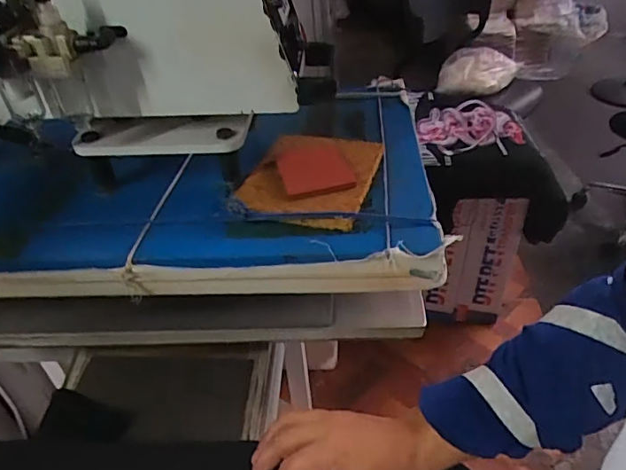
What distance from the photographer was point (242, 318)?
0.604m

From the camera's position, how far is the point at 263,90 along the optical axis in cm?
51.1

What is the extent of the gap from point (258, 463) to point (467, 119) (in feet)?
4.223

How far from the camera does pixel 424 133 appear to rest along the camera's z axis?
4.707ft

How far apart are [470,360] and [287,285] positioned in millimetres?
1410

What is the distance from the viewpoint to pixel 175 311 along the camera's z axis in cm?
61.4

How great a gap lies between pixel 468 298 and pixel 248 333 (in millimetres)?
1230

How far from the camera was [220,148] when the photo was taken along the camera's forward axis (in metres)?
0.546

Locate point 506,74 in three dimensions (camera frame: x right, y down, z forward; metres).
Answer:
(0.813, -0.673, 2.062)

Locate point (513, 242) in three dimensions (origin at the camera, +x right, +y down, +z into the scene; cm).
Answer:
(62.2, 2.3, 152.1)

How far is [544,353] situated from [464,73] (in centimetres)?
180.4

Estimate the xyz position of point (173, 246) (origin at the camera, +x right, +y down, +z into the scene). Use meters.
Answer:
(-0.142, 0.012, 0.515)

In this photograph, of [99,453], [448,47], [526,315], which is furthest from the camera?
[448,47]

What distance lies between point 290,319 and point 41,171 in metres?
0.368

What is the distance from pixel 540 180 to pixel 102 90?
3.944 feet

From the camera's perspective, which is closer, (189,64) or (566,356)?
(566,356)

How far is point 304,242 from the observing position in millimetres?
506

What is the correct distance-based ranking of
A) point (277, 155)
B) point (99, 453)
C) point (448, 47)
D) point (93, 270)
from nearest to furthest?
point (99, 453) → point (93, 270) → point (277, 155) → point (448, 47)

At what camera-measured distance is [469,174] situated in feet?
4.386

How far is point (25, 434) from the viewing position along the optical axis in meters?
1.096

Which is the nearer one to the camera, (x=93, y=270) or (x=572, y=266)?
(x=93, y=270)

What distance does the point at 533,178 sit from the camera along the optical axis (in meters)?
1.365
